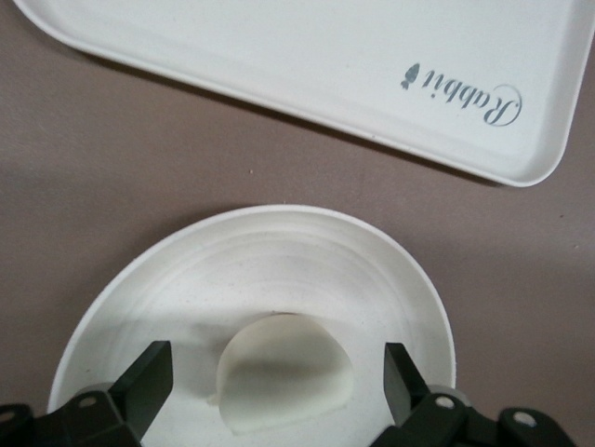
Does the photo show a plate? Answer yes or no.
Yes

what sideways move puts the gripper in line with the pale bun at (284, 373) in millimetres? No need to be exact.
right by 3

